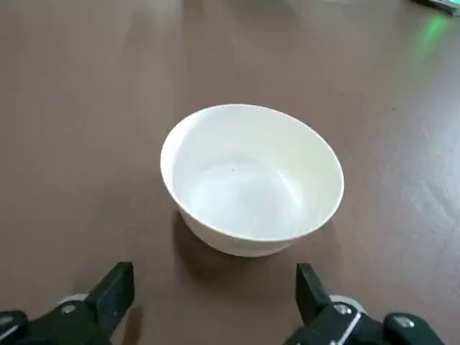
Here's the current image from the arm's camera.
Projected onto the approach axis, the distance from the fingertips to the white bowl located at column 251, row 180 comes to eight centimetres.
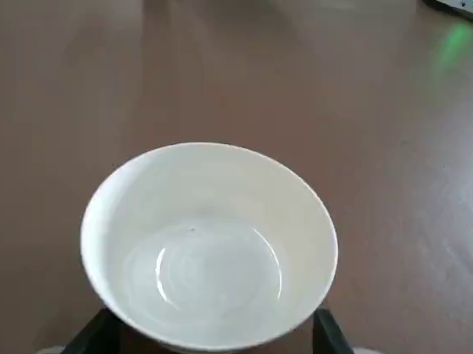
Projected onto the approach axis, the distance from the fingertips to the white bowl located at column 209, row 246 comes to five centimetres.
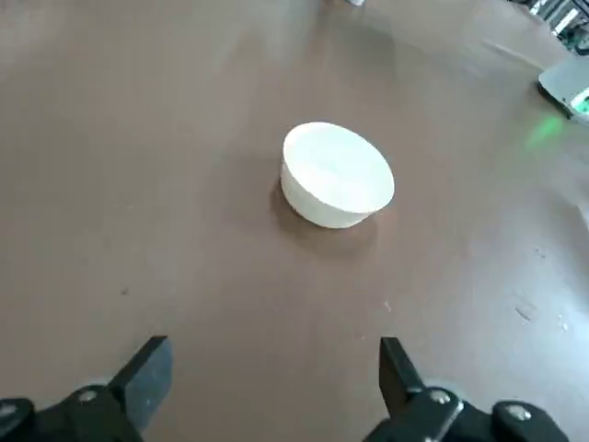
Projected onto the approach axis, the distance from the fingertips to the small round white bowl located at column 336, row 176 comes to twenty-five centimetres.
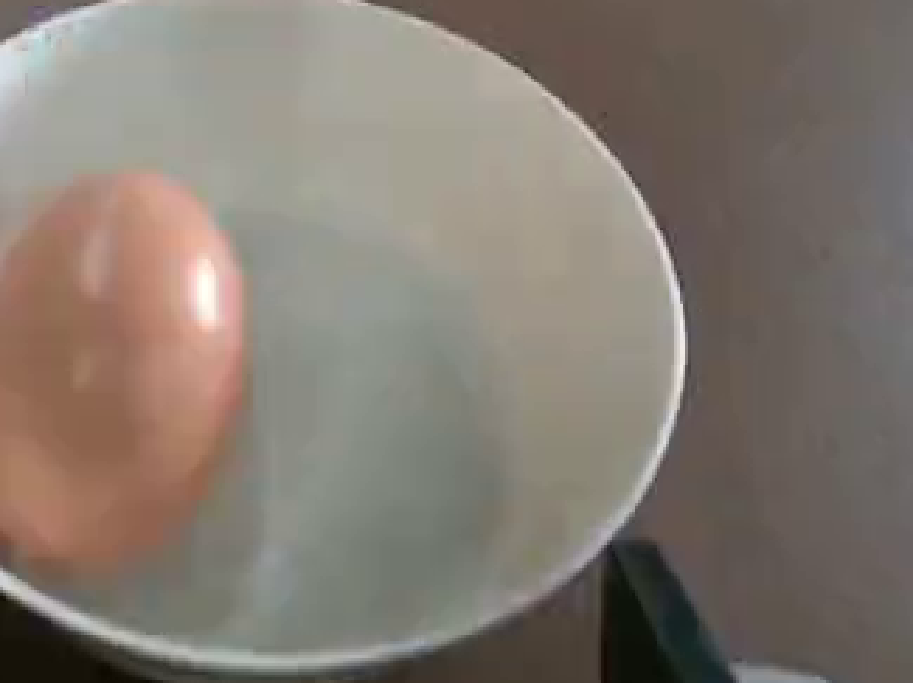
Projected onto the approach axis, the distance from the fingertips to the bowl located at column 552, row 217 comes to three centimetres.
